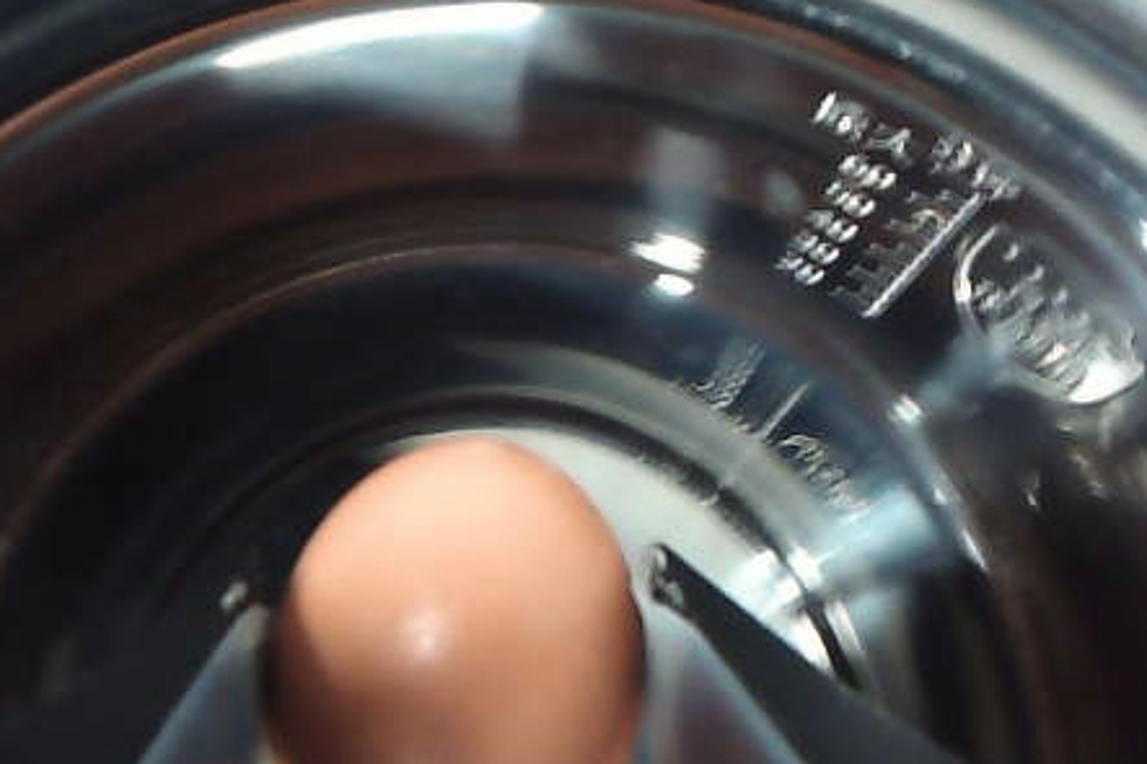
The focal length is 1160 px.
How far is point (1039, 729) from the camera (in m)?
0.183
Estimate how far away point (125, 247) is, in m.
0.182
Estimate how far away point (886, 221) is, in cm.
17.0
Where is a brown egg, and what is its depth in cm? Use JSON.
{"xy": [454, 646], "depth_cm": 10.8}
